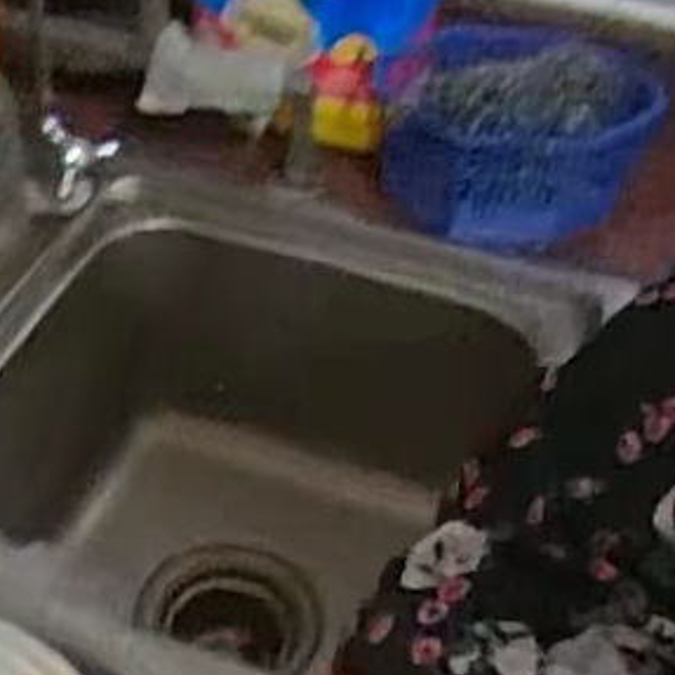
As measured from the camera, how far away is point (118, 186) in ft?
2.68

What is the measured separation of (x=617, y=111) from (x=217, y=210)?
0.797 ft

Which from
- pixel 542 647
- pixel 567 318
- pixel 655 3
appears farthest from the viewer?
pixel 655 3

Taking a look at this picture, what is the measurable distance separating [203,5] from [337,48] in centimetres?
9.4

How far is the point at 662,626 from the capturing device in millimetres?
341

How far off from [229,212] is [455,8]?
0.717 ft

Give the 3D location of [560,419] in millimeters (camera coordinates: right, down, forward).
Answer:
(60, 22, 368)

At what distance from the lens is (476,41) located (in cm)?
82.5

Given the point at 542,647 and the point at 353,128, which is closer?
the point at 542,647

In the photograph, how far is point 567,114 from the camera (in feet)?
2.45

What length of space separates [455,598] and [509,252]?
468mm

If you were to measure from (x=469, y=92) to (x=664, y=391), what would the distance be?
0.38 m

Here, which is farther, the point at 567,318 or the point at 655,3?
the point at 655,3

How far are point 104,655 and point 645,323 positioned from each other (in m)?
0.28

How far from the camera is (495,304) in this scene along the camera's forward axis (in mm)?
786

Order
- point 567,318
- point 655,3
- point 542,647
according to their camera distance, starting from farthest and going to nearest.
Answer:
point 655,3
point 567,318
point 542,647

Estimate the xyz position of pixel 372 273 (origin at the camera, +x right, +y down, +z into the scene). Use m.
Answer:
(0.021, -0.039, 0.804)

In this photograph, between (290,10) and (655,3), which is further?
(655,3)

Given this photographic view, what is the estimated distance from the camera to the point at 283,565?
85.1 centimetres

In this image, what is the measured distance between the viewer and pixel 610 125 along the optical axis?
0.76m

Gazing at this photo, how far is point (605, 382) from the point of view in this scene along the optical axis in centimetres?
37.0

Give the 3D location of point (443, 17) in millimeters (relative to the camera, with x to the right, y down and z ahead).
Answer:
(70, -212, 880)

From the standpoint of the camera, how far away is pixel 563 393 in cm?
37.4
